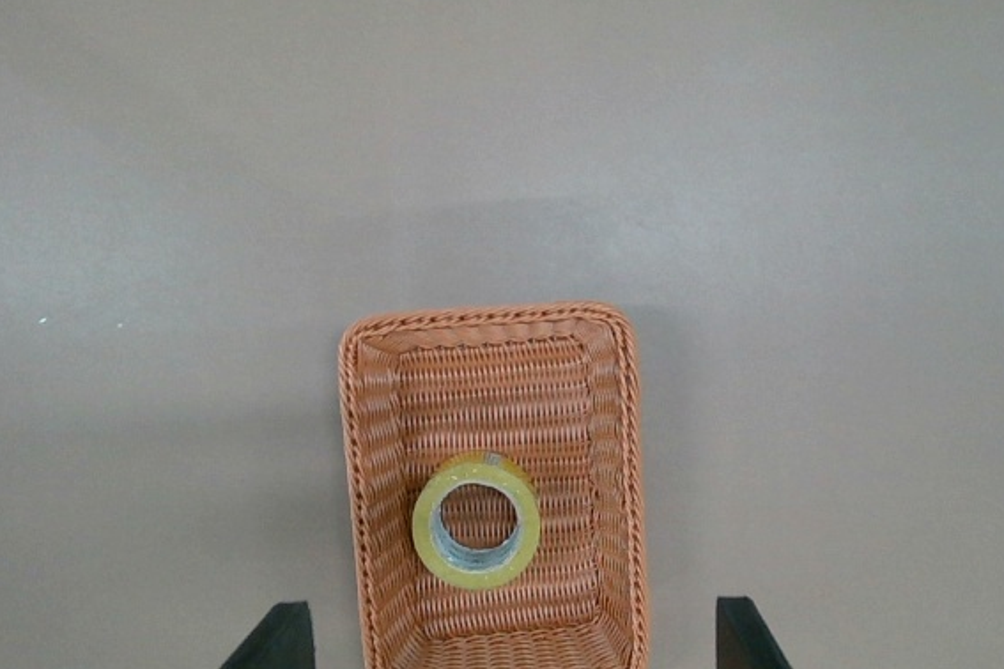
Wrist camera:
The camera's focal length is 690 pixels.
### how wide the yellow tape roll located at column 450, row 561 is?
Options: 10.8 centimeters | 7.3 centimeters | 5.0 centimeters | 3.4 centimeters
10.8 centimeters

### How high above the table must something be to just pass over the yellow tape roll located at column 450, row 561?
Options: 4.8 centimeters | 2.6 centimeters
4.8 centimeters

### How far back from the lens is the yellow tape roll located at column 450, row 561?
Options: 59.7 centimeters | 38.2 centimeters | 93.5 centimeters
59.7 centimeters

